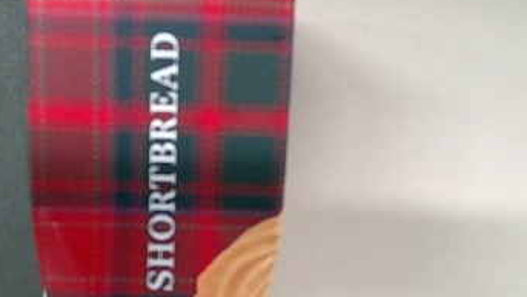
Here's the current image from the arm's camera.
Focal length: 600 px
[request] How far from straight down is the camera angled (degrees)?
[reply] ~10 deg
